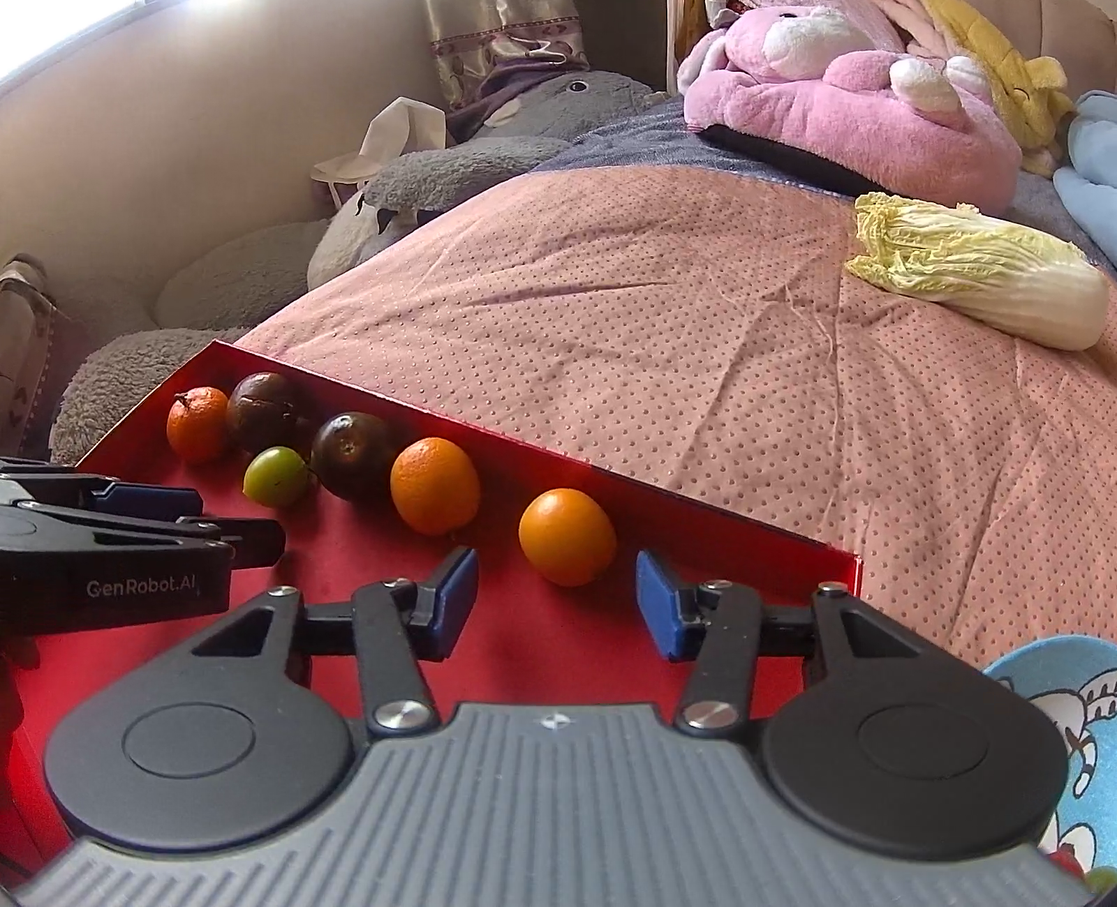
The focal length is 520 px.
How wide does the tangerine seen at (567, 540) measure, in meters?
=> Approximately 0.033 meters.
What is the distance between the red tray seen at (537, 640) and the tangerine seen at (567, 540), measured point to point, in meters?
=> Approximately 0.036 meters.
Which is closer to the camera if you compare the tangerine seen at (567, 540) and the green tomato seen at (277, 476)?
=> The tangerine.
